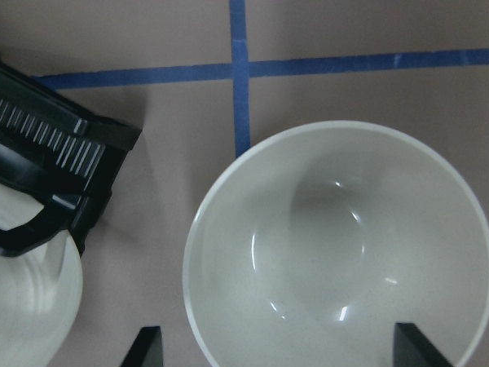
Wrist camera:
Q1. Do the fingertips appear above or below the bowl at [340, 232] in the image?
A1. below

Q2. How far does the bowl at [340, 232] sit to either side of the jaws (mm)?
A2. right 49 mm

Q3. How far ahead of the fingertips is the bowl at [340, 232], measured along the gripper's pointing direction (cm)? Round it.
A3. 9 cm

